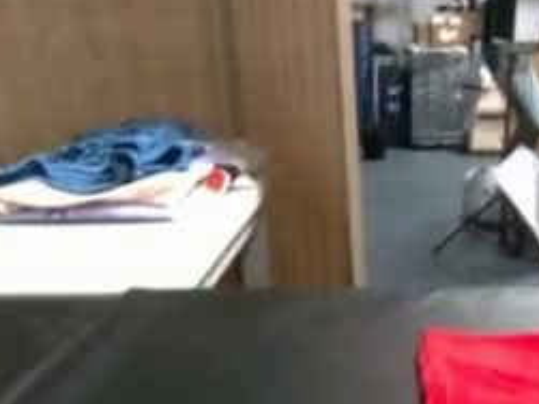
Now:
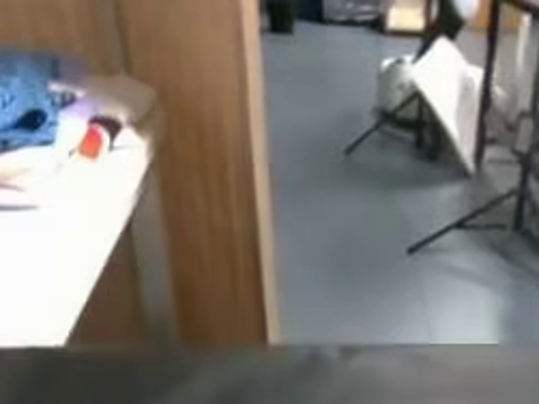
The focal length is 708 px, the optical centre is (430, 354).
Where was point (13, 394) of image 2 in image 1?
[156, 313]
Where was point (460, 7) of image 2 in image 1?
[537, 118]
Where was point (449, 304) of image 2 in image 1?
hidden
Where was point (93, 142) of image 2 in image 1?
[217, 179]
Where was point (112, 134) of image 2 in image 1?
[232, 177]
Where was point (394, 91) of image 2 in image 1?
[478, 197]
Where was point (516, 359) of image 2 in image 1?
out of view
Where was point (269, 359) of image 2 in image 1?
[362, 295]
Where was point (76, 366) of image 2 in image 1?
[204, 298]
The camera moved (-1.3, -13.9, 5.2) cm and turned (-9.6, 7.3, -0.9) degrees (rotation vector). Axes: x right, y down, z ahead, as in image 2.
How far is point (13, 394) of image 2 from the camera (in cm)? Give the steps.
Same point in image 1: (156, 313)
Lens distortion: small
Corrected for the turn = (156, 313) rotated by (9.6, -7.3, 0.9) degrees = (39, 180)
Disparity in y = 180 - 394 = -214 px
Pixels from centre = 180 - 354 = -174 px
Depth = (focal length * move down - pixels from centre * move ahead) / disparity = (708 * (-13.9) - (-174) * 5.2) / (-214) = (-9841.2 - (-904.8)) / (-214) = -8936.4 / (-214) = 41.8 cm
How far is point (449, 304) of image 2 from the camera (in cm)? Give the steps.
Same point in image 1: hidden, so can't triangulate
Depth ≈ 213.5 cm
